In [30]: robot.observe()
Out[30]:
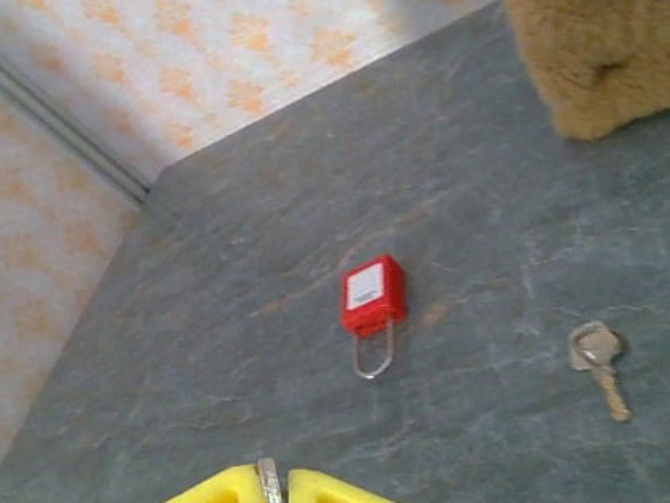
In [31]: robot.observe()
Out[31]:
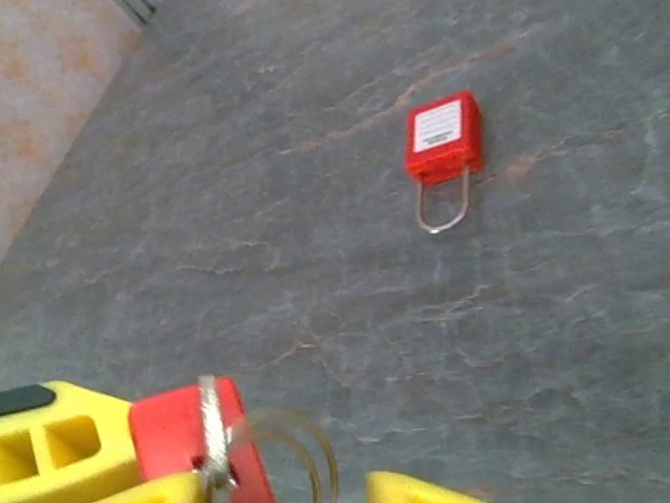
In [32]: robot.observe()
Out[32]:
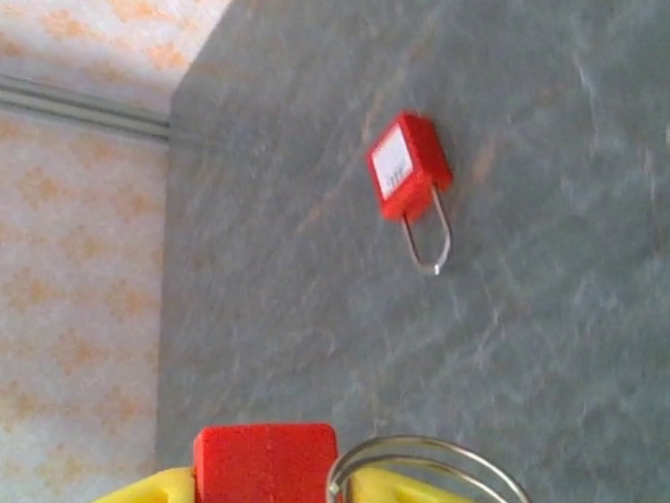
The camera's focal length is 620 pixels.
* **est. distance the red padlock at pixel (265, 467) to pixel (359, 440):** 28.8 centimeters
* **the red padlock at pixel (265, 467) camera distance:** 8.5 centimeters
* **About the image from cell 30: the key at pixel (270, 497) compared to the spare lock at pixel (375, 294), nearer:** The key
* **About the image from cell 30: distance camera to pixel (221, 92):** 76.8 centimeters
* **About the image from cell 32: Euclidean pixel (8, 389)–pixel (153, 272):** 23.6 centimeters
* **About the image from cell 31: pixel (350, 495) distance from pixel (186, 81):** 46.5 centimeters
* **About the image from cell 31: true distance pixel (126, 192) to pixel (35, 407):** 45.8 centimeters
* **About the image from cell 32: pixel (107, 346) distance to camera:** 77.6 centimeters
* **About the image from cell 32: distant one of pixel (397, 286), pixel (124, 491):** Pixel (397, 286)
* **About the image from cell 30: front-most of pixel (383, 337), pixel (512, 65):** Pixel (383, 337)
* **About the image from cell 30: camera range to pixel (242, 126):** 80.5 centimeters
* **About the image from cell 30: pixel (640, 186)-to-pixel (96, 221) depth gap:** 54.4 centimeters
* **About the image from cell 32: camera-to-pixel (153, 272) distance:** 83.7 centimeters
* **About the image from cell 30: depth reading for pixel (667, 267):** 31.4 centimeters
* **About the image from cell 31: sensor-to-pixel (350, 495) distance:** 28.1 centimeters
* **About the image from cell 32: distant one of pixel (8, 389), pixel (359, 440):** Pixel (8, 389)
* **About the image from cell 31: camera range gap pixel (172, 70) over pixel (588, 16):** 28.4 centimeters
